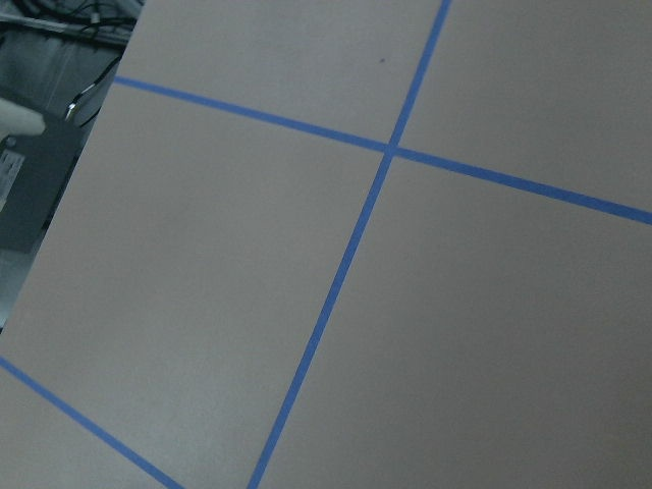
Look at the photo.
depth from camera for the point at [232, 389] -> About 48.4 cm.
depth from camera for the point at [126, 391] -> About 52.8 cm.
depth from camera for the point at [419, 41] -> About 48.7 cm.
